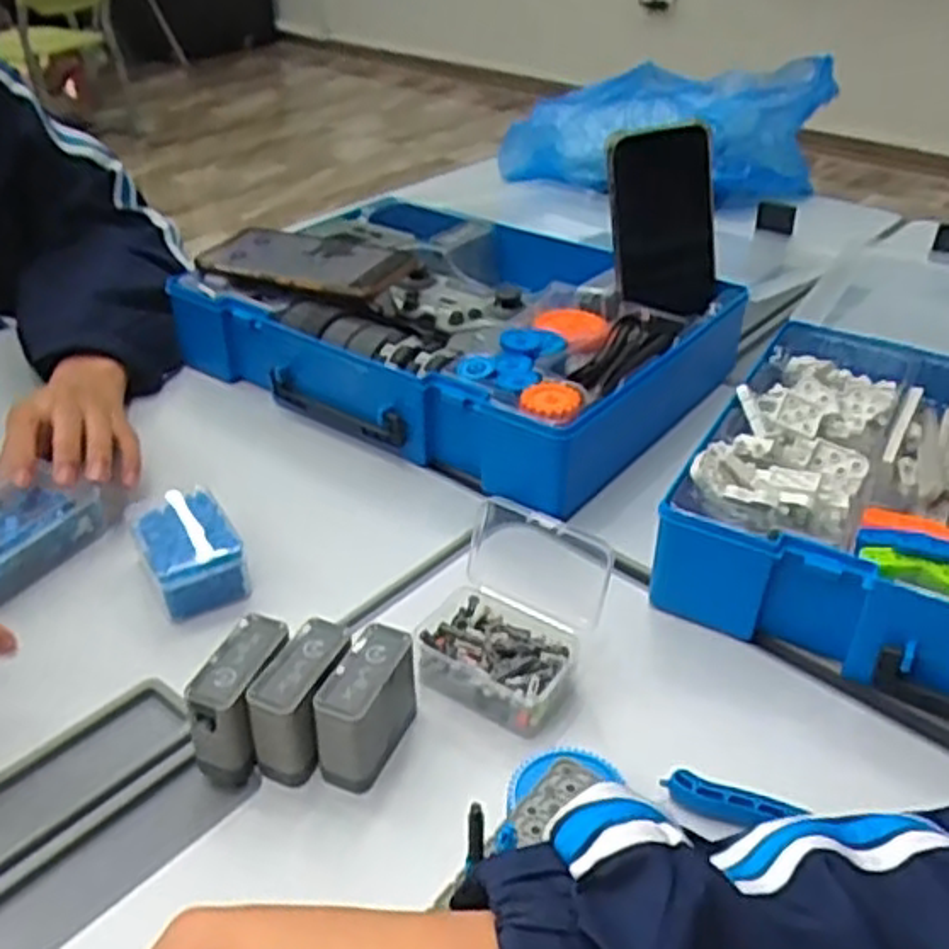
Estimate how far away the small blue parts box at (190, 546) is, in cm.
53.1
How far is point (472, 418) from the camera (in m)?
0.69
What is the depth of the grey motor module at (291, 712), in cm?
43.1
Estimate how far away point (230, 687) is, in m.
0.42
